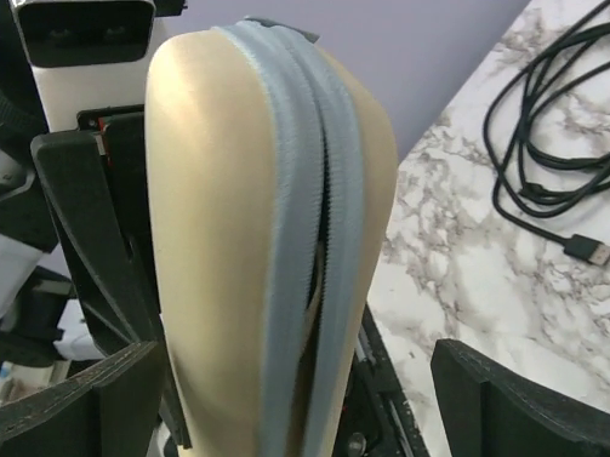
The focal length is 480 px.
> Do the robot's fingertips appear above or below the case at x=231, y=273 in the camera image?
Below.
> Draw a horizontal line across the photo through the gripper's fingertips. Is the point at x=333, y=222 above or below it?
Above.
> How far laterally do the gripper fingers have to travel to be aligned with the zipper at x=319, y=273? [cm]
Right 0.6 centimeters.
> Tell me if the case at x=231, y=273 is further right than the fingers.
Nope.
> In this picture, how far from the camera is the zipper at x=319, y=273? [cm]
10.7 centimeters.
